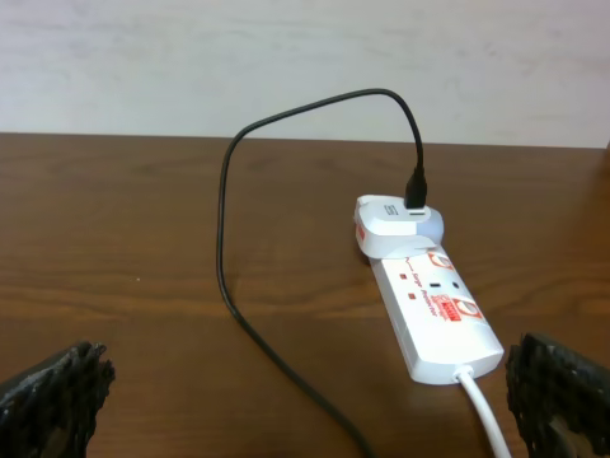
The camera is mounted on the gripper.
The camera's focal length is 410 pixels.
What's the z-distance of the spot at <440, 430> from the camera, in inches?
9.6in.

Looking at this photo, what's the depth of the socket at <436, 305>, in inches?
11.9in.

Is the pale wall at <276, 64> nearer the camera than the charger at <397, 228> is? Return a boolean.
False

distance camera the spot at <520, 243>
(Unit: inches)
16.3in.

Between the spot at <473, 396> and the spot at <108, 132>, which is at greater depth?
The spot at <108, 132>.

